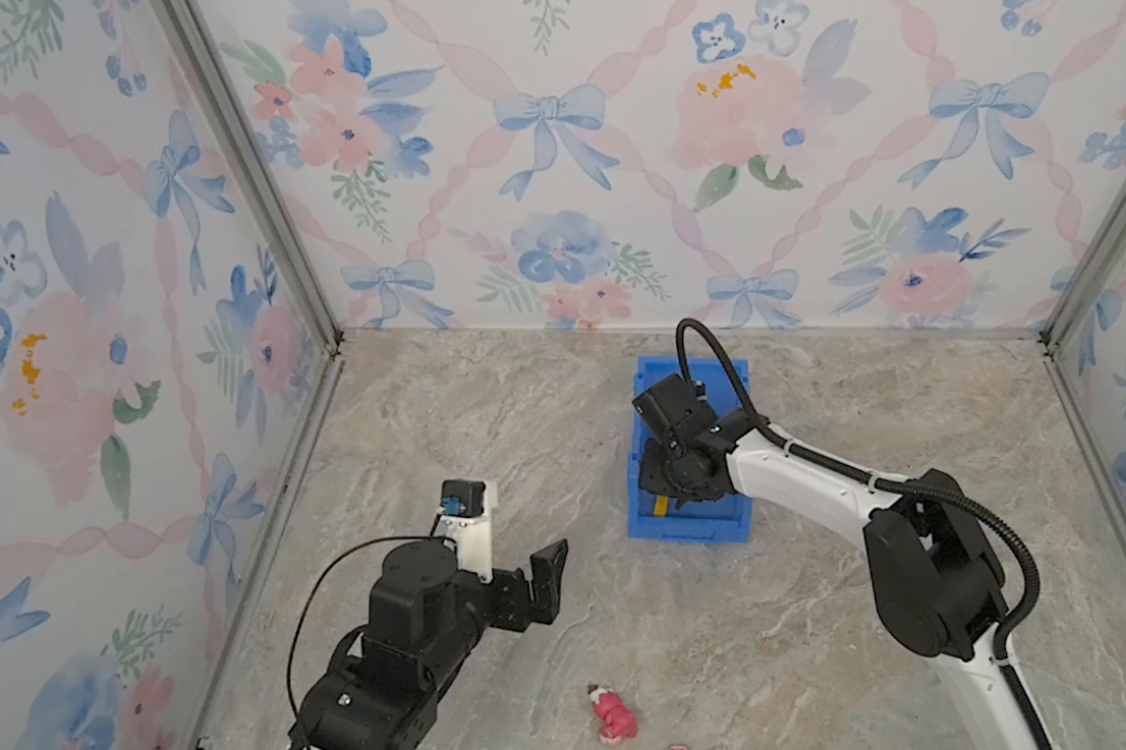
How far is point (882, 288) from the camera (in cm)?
120.1
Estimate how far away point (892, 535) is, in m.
0.582
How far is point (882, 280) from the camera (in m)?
1.185
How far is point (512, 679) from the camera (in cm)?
88.2
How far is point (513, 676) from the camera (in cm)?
88.4
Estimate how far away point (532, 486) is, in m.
1.044
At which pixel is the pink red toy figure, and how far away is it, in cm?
(617, 723), 81.9 cm
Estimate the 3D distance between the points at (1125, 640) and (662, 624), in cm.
55.7
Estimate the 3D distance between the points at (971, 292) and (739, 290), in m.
0.366
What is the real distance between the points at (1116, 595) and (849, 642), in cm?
35.0
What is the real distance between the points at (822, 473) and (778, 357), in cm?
55.2
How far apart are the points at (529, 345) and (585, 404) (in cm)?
15.5
